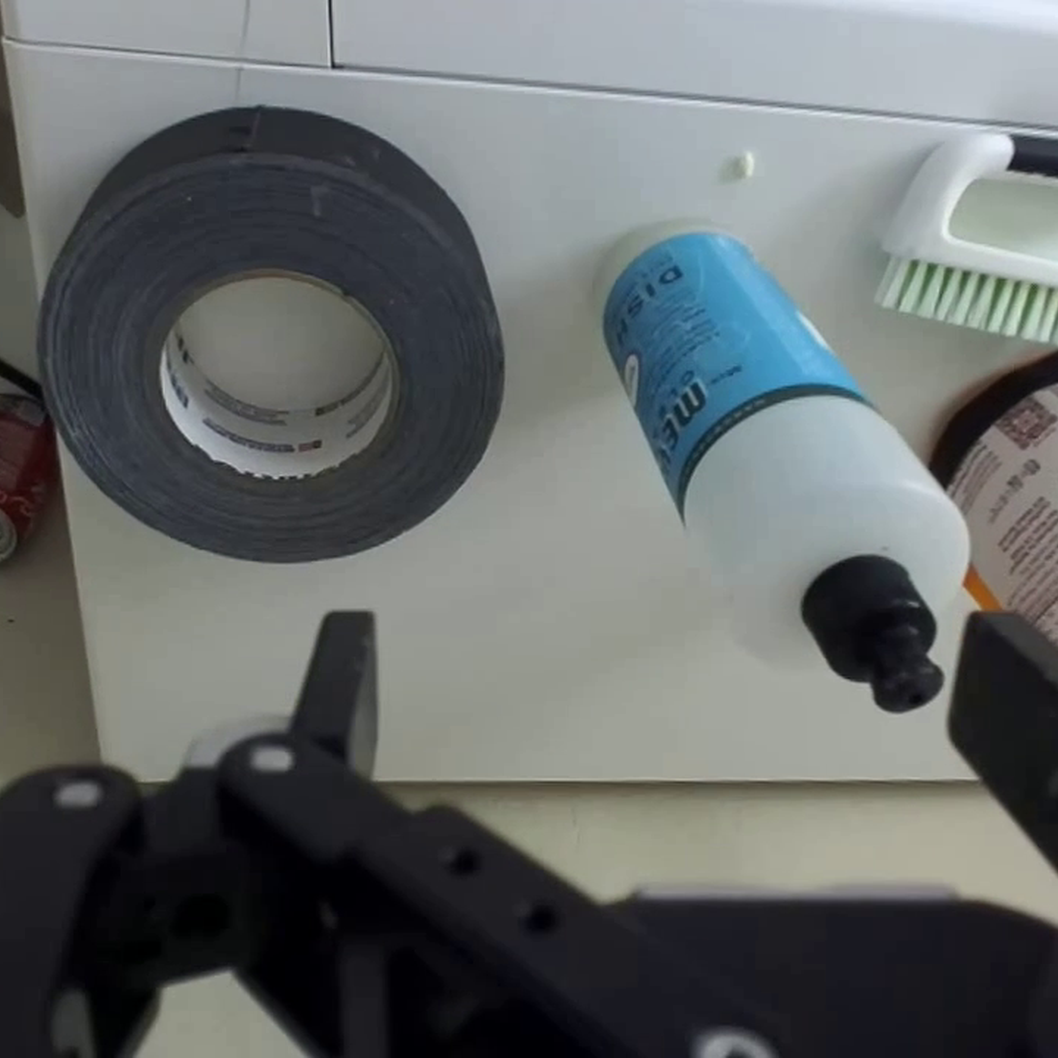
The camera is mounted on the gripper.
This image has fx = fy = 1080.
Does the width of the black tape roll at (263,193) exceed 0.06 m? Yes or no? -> yes
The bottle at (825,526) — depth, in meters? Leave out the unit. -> 0.253
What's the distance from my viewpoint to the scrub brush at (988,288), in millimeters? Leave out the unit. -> 379
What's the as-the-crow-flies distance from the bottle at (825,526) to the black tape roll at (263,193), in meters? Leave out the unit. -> 0.187
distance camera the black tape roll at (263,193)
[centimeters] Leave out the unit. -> 32.0
